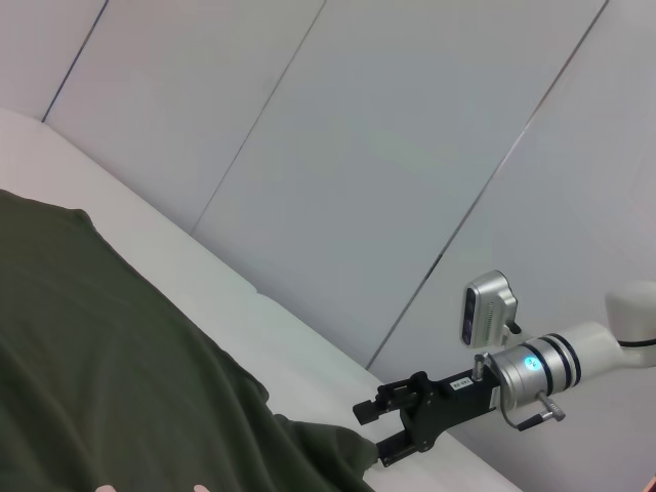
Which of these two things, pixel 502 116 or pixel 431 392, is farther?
pixel 502 116

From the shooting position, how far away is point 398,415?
2.649 ft

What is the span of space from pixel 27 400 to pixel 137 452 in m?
0.077

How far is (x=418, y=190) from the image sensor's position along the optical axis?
37.08 inches

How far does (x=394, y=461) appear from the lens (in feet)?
2.045

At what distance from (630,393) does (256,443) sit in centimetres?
56.7

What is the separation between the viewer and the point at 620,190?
2.773 feet

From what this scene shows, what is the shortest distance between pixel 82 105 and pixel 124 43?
13.8 centimetres

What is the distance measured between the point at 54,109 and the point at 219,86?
342 mm

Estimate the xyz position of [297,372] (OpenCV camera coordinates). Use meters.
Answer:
(-0.028, 0.145, 0.738)

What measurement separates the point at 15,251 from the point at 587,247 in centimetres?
70.0

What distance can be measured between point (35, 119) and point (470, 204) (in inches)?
31.87

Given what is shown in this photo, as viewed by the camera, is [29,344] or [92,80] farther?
[92,80]

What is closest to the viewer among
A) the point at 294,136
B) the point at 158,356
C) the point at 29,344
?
the point at 29,344

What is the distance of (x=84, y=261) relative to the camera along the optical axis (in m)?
0.668

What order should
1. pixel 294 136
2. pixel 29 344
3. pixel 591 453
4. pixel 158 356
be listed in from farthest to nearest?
pixel 294 136 → pixel 591 453 → pixel 158 356 → pixel 29 344

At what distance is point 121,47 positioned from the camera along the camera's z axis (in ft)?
3.737

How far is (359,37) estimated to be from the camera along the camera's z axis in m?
0.988

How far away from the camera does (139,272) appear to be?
743mm

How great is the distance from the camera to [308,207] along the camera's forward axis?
1.006 meters

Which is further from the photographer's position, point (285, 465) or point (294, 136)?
point (294, 136)

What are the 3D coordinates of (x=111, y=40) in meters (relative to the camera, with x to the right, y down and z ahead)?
(-0.382, -0.382, 1.146)

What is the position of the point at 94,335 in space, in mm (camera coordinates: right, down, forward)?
(-190, 72, 526)
